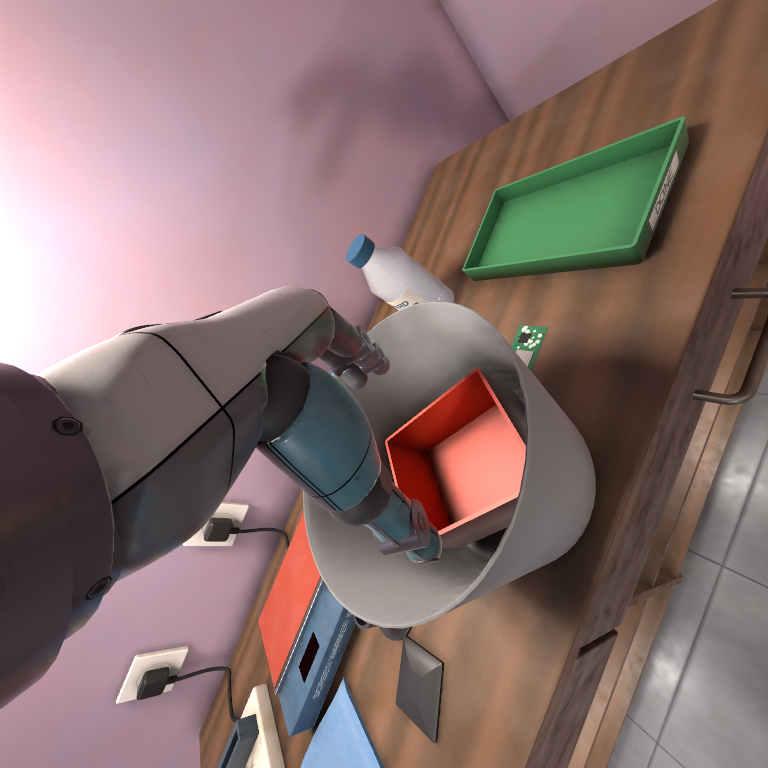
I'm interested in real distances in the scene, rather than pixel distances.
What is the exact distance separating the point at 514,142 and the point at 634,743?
4.253ft

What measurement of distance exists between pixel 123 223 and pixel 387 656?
64.5 centimetres

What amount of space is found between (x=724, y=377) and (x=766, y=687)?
2.101 ft

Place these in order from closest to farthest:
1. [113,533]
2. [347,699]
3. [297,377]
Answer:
[113,533]
[297,377]
[347,699]

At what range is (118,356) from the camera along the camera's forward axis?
0.065 metres

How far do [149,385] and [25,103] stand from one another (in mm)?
553

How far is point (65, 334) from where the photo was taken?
0.390 m

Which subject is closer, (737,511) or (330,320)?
(330,320)

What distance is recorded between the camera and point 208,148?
1.419 feet

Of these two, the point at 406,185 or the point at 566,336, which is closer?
the point at 566,336

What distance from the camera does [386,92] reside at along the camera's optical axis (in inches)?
22.03

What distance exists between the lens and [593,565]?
0.761 feet

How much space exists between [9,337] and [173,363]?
511 millimetres

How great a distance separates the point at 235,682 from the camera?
563 mm

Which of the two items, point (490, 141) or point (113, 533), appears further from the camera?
point (490, 141)

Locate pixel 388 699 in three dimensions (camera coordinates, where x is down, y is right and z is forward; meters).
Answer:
(0.346, 0.005, 0.322)

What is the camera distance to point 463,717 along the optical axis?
0.866 feet

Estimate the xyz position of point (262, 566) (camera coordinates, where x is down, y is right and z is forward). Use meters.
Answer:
(0.383, -0.255, 0.617)

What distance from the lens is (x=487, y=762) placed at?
0.791 feet

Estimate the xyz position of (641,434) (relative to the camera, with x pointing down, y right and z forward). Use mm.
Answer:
(41, 207, 236)

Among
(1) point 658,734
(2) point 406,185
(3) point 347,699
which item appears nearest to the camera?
(3) point 347,699

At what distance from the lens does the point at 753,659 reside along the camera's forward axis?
0.606 meters

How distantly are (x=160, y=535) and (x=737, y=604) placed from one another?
109.9 cm
